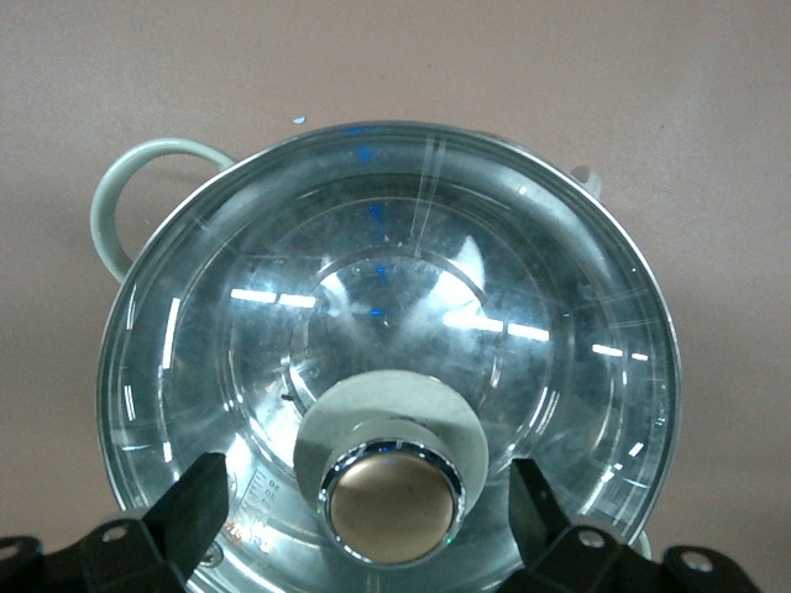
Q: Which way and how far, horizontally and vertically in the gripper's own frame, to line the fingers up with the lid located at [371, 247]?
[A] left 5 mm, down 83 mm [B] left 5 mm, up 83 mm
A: [B]
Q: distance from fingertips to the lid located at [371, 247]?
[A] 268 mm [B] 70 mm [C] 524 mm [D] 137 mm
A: [D]
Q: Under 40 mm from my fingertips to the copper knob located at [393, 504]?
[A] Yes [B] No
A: [A]
